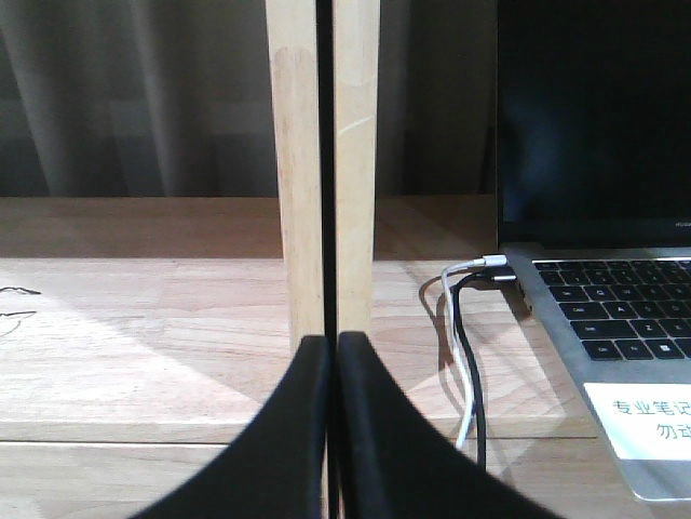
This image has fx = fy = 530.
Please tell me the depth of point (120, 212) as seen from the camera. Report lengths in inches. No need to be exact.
21
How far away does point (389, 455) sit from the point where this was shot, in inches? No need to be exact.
3
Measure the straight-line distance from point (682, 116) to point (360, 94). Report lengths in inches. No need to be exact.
15
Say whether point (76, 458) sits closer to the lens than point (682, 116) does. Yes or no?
yes
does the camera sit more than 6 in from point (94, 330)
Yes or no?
yes
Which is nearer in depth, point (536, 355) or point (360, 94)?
point (360, 94)
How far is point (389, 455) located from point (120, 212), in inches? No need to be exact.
20
